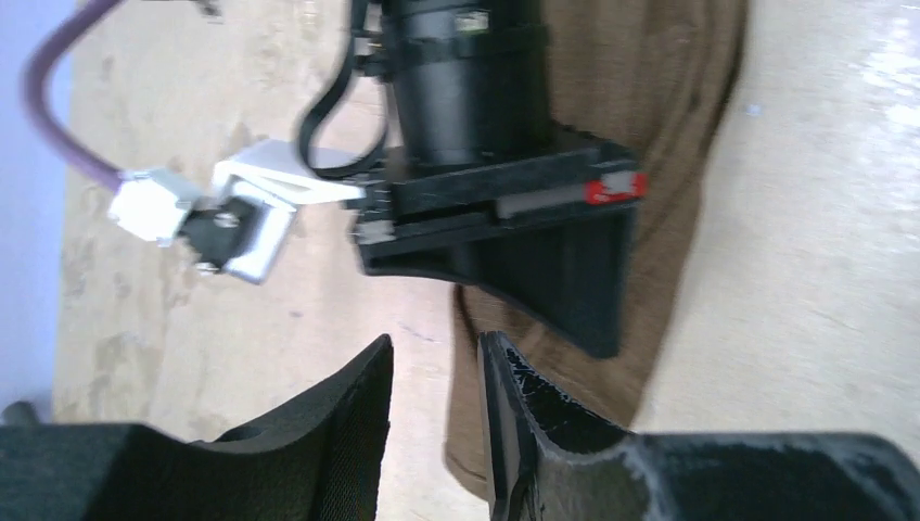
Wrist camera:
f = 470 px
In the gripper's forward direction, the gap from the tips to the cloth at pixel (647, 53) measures 136 mm.
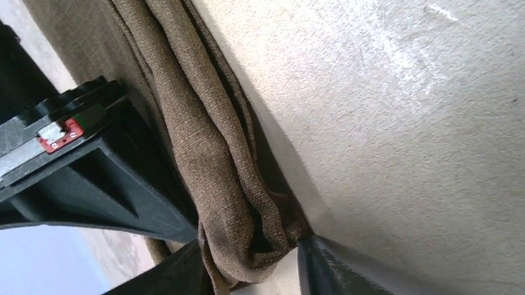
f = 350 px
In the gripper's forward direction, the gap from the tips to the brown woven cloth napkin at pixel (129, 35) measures 77 mm.
